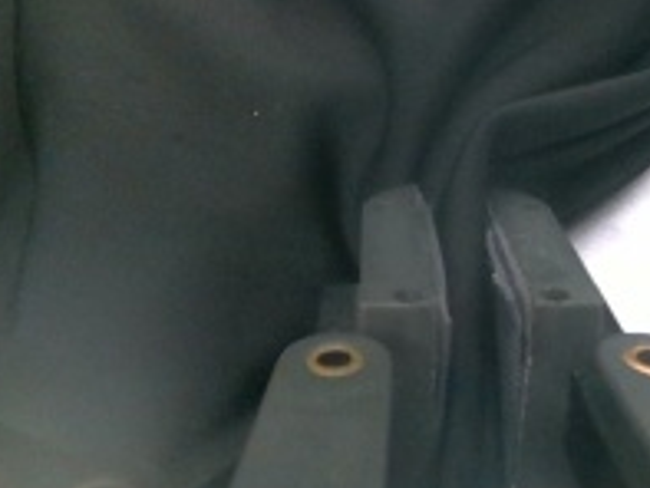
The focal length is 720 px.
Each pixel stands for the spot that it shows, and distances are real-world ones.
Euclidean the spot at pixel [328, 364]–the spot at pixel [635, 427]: 3cm.
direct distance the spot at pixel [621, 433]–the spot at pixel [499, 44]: 11cm.
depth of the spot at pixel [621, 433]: 6cm.
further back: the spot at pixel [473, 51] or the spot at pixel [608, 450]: The spot at pixel [473, 51].
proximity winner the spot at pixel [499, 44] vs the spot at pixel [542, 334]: The spot at pixel [542, 334].
